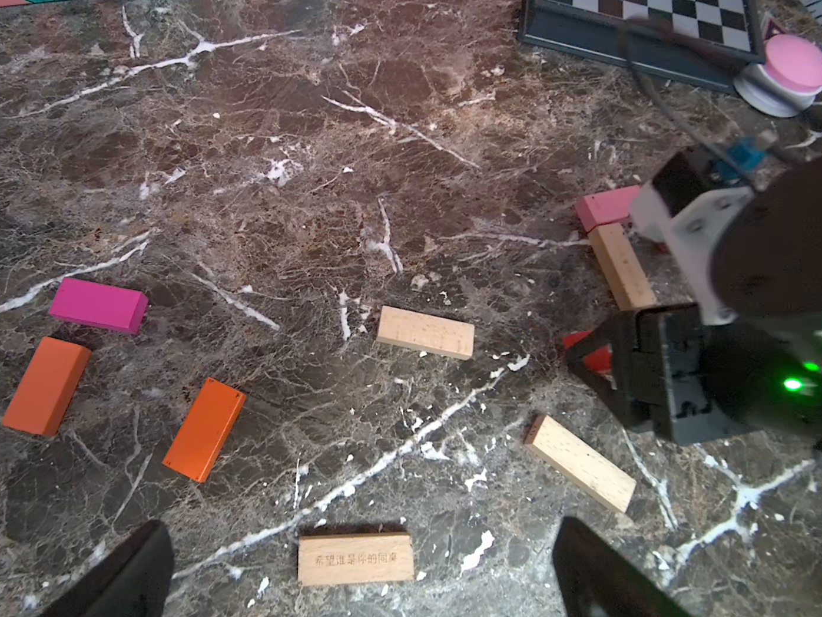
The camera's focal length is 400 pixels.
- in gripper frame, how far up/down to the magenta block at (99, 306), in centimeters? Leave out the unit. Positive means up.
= -4.0
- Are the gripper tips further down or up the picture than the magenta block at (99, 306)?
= down
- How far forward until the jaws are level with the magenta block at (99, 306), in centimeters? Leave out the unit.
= 20.4
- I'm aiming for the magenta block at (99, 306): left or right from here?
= left
